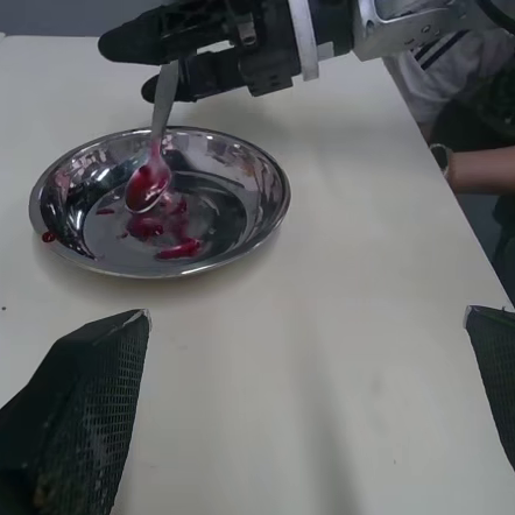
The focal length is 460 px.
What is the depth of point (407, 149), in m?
0.35
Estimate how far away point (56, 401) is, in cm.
6.3
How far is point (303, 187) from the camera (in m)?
0.30
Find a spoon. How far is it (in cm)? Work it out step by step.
Location: (154, 163)
Edge pixels: (139, 213), (178, 81)
Size in the image = √((178 − 139)² + (213 − 81)²) = 138 px
Actual size ≈ 8.8 cm
Distance from the camera = focal length × actual size / size in the image = 460 × 8.8 / 138 = 29.3 cm
